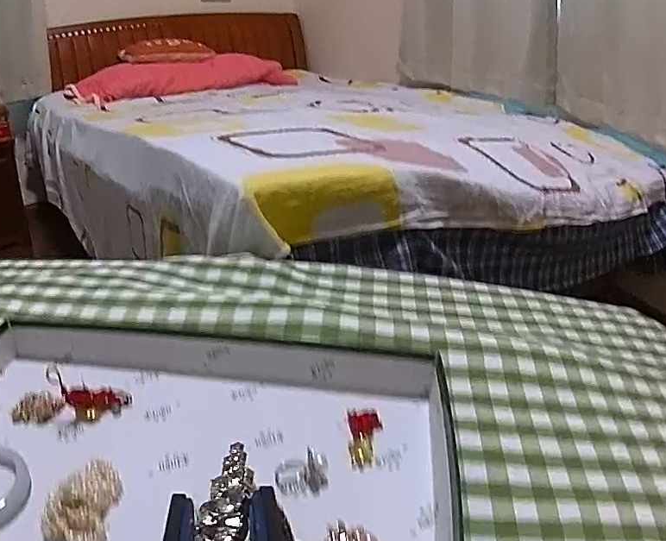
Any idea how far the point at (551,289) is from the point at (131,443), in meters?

about 0.964 meters

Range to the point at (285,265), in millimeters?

about 581 millimeters

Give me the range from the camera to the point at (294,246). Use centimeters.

about 64.6 centimeters

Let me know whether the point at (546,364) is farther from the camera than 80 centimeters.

no

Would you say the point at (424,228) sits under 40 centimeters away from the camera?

no

